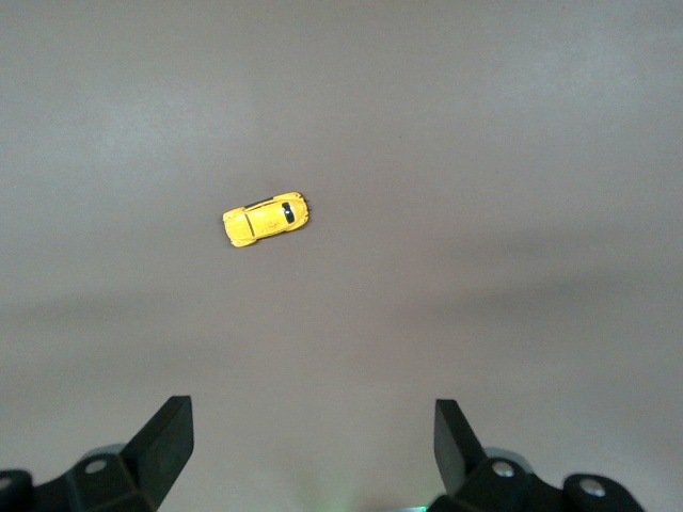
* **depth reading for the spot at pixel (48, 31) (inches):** 19.1
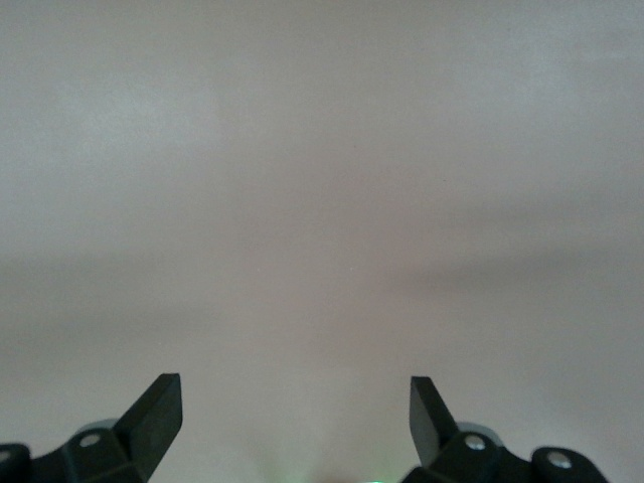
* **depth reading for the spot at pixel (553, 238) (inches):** 21.2
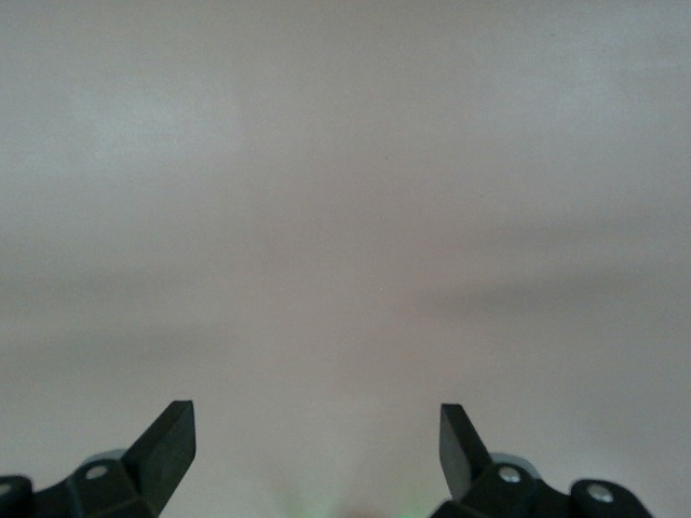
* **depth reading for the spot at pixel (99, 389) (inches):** 23.8
